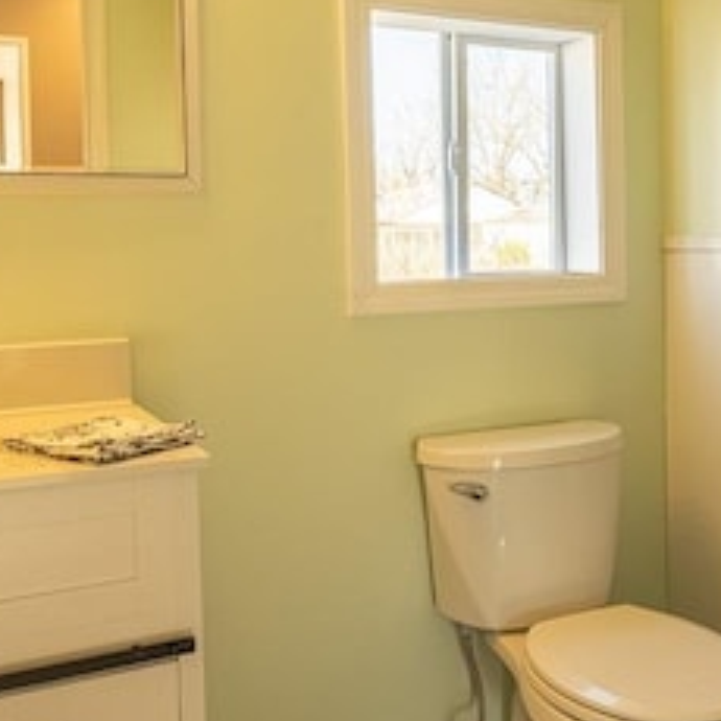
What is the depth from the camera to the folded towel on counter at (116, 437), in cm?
129.0
